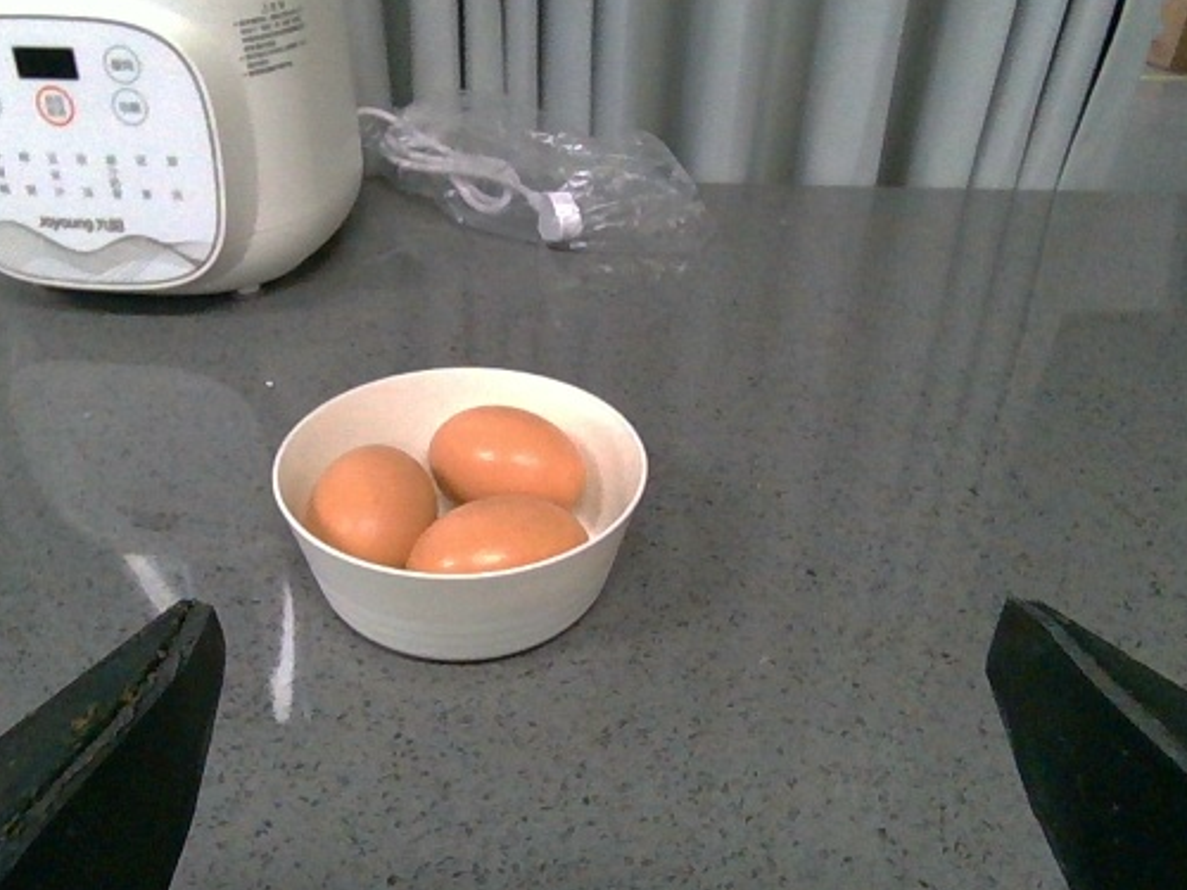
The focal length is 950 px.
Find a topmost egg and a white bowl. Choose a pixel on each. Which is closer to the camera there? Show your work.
Topmost egg: at (497, 449), depth ≈ 32.7 cm
White bowl: at (423, 615), depth ≈ 27.1 cm
Depths: 27.1 < 32.7
Closer to the camera: white bowl
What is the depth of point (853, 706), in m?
0.274
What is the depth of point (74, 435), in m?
0.408
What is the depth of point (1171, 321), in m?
0.505
